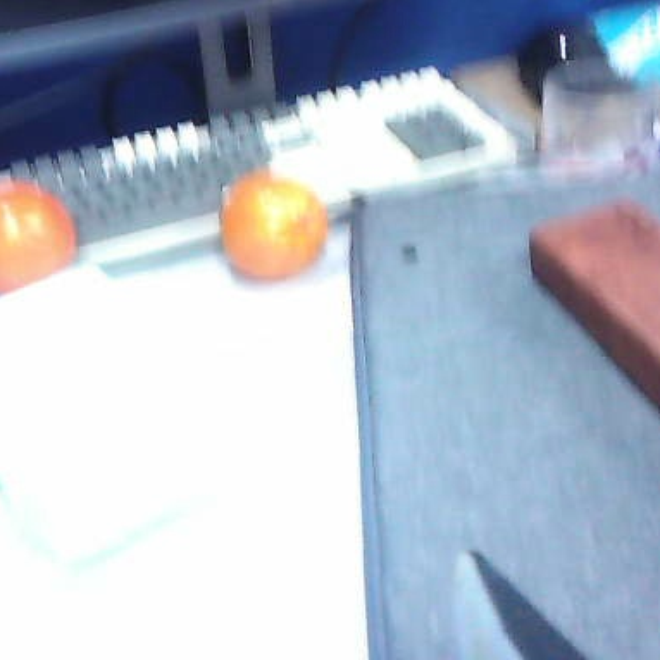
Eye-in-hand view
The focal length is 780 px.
**Teleop check — nudging the hand 39 cm forward, would it still be short of the case? Yes or no?**
No.

**hmm, the case... left of my hand or right?**
right

